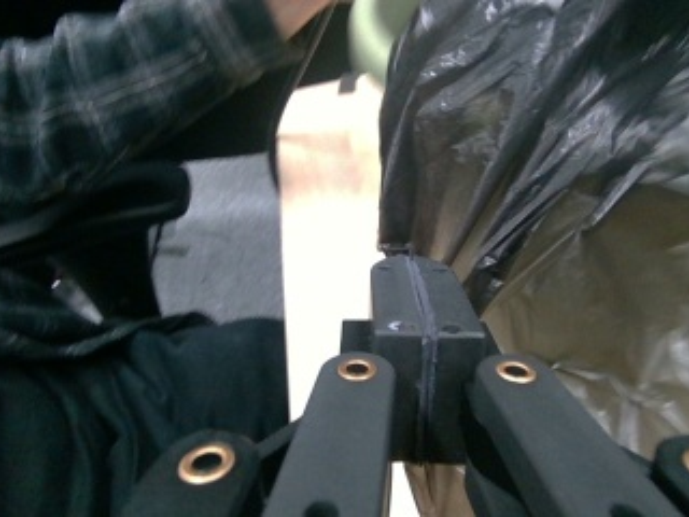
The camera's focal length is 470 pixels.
- camera-to-plaid sleeve at 35,98 distance: 315 millimetres
- the point at 332,425/the point at 229,354 farther from lens: the point at 229,354
- the point at 347,300 camera depth: 324 millimetres
- camera depth of the point at 252,334: 412 millimetres
